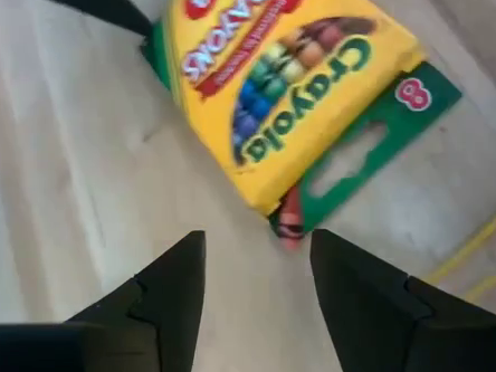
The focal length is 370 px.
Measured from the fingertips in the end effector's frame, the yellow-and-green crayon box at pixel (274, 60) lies 4 millimeters right, 53 millimeters up and 38 millimeters forward.
